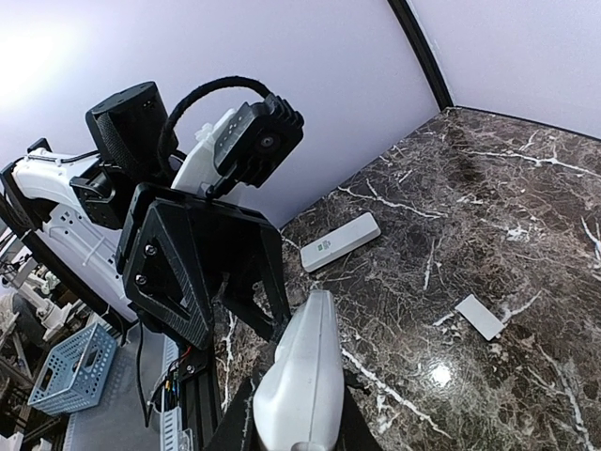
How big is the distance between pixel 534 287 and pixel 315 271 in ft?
1.094

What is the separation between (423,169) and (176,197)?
49.1cm

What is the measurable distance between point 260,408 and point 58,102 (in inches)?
28.09

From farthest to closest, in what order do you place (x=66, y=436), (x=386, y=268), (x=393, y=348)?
(x=66, y=436), (x=386, y=268), (x=393, y=348)

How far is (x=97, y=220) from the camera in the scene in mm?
288

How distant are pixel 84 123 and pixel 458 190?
71.1 centimetres

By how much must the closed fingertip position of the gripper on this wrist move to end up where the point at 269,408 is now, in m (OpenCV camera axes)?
(-0.006, -0.010, -0.028)

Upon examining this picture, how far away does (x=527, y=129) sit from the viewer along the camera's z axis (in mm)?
457

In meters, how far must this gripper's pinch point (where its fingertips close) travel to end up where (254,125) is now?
0.127

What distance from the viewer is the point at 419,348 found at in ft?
1.039

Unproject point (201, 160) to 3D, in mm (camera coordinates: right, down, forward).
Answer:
(-57, -42, 197)

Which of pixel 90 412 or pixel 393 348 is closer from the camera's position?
pixel 393 348

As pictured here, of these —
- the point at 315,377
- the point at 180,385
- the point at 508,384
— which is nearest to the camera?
the point at 315,377

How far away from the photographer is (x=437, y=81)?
0.683 m

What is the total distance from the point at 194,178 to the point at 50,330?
52.05 inches

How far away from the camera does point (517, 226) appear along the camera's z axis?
345 mm

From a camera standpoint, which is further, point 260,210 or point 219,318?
point 260,210

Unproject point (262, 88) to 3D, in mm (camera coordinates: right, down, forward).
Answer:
(-18, -83, 183)

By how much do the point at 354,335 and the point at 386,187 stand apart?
309 mm

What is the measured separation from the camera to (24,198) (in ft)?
1.189

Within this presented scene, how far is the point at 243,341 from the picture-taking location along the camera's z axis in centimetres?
48.4

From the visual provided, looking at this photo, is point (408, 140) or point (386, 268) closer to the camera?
point (386, 268)

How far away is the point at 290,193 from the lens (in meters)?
0.717

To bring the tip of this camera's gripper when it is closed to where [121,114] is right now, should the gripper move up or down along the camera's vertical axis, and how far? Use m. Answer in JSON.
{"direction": "up", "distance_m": 0.134}

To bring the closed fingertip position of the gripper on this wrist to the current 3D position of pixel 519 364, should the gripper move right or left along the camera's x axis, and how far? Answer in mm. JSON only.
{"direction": "right", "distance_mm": 216}

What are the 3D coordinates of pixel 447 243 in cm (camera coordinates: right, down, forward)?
(21.1, 2.4, 40.2)

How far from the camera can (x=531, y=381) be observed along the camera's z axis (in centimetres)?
21.4
